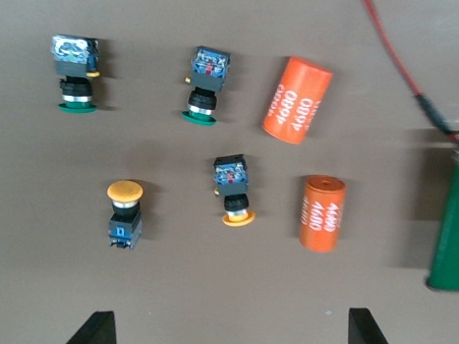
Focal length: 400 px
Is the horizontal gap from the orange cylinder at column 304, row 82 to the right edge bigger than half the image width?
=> no
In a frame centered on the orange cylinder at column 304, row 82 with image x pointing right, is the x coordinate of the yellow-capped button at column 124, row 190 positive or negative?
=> negative
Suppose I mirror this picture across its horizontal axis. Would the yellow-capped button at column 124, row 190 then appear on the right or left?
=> left
